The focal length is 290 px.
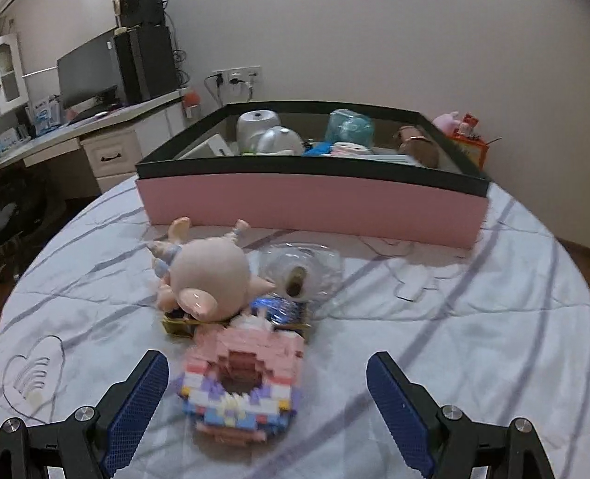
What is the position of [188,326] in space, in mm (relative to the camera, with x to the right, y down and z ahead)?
(-55, 45, 138)

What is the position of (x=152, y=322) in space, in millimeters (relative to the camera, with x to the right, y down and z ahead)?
(-83, 47, 147)

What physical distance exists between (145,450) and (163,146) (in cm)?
24.9

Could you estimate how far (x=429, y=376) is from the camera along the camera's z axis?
0.391 feet

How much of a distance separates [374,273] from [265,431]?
0.393ft

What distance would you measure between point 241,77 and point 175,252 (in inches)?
54.62

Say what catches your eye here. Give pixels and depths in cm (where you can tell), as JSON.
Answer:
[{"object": "smooth vinyl pig doll", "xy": [208, 277], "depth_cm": 11.8}, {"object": "blocky pink brick-built model", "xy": [241, 391]}, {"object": "clear glass bottle", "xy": [301, 272]}, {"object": "rectangular pink cardboard box", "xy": [313, 205], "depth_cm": 20.5}]

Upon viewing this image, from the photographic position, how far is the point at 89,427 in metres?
0.05

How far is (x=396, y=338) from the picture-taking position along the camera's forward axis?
0.456 feet

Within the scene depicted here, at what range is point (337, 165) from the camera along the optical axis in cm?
18.6

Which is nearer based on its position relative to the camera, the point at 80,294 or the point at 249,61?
the point at 80,294

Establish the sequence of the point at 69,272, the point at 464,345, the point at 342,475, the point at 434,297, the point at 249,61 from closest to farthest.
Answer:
the point at 342,475 → the point at 464,345 → the point at 434,297 → the point at 69,272 → the point at 249,61

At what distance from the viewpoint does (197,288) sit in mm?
116

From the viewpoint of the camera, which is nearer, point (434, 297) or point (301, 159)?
point (434, 297)

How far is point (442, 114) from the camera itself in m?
1.19

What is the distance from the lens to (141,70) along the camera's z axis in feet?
3.08

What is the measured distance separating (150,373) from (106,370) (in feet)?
0.20

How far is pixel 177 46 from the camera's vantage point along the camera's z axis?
1141 millimetres
